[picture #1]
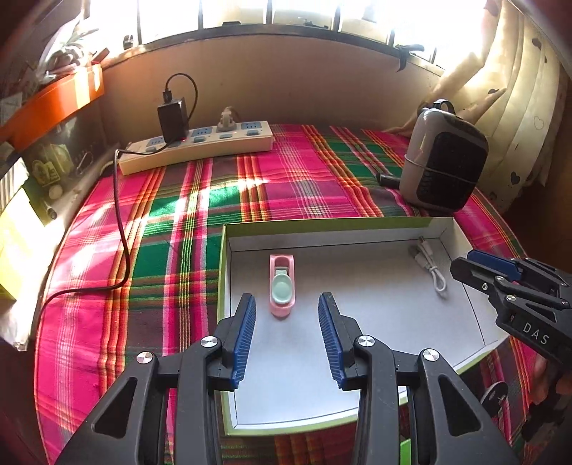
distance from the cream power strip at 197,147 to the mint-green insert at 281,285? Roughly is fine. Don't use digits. ten inches
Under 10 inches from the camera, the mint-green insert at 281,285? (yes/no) yes
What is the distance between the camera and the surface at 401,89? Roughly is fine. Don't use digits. fifteen inches
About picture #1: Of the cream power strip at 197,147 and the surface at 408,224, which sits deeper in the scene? the cream power strip at 197,147
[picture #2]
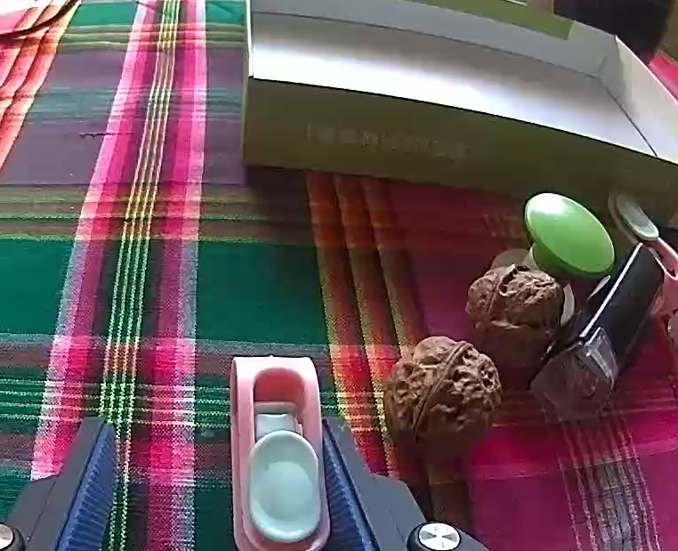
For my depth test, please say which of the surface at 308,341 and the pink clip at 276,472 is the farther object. the surface at 308,341
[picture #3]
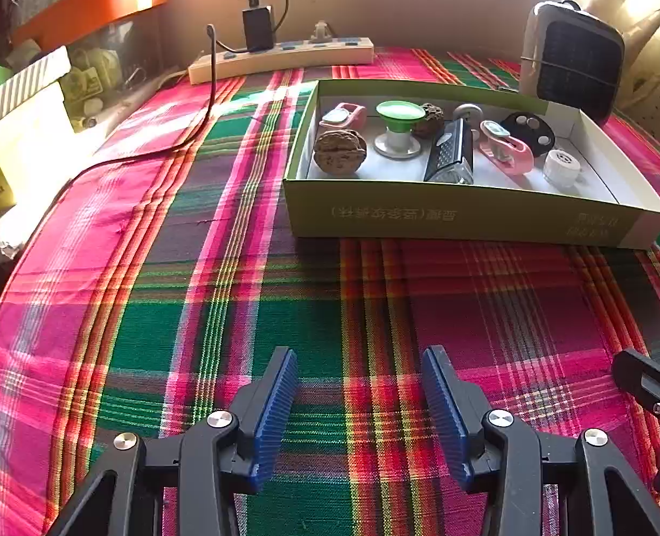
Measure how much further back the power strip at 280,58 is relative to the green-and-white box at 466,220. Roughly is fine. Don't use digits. nine inches
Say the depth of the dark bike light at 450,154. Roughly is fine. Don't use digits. seven inches
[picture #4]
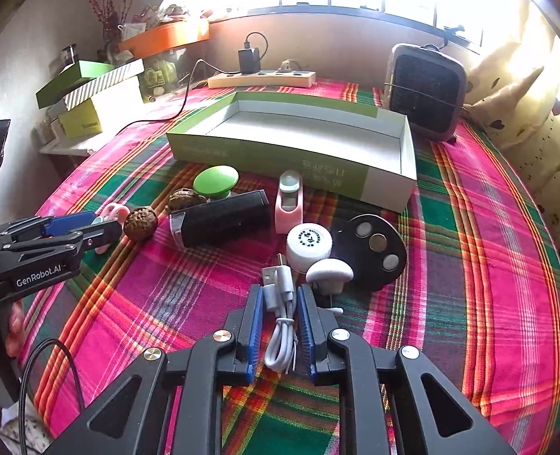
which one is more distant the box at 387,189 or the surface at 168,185 the surface at 168,185
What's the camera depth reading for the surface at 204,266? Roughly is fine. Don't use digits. six inches
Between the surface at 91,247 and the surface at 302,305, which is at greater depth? the surface at 91,247
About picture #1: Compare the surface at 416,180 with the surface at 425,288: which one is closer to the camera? the surface at 425,288
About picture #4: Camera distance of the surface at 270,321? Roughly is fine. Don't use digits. five inches
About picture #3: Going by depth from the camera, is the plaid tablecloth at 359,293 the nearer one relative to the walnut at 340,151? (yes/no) yes
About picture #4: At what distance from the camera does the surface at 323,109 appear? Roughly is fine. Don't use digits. eleven inches
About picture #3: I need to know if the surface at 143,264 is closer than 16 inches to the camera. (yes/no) yes
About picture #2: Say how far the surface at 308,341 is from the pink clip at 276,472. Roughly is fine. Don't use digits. two inches
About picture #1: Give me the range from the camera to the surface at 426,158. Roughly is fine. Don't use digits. eight inches
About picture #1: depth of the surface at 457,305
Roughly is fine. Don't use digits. seven inches
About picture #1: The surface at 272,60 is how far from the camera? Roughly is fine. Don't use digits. thirteen inches
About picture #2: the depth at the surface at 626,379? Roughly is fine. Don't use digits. seven inches
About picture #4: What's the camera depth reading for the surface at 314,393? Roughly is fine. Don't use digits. four inches
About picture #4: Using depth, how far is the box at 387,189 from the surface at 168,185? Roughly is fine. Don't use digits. eight inches
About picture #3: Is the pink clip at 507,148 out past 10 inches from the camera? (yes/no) no
